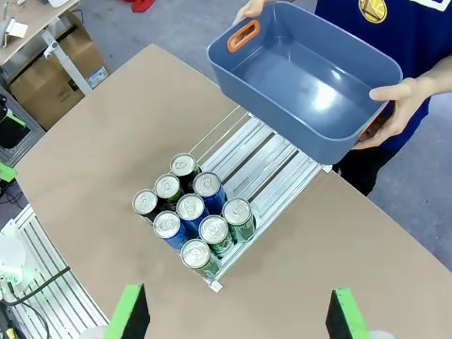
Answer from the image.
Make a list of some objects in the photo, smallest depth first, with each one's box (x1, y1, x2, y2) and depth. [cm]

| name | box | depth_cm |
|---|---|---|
| green soda can | [181, 239, 221, 280] | 58.4 |
| green soda can | [199, 215, 234, 258] | 59.5 |
| green soda can | [223, 198, 256, 243] | 60.0 |
| blue soda can | [153, 211, 193, 251] | 60.9 |
| blue soda can | [176, 194, 209, 237] | 61.6 |
| blue soda can | [193, 172, 227, 215] | 62.9 |
| black soda can | [132, 189, 160, 223] | 65.0 |
| black soda can | [170, 153, 202, 193] | 66.7 |
| silver metal rack | [191, 107, 331, 292] | 78.3 |
| brown cardboard box | [10, 23, 109, 129] | 171.6 |

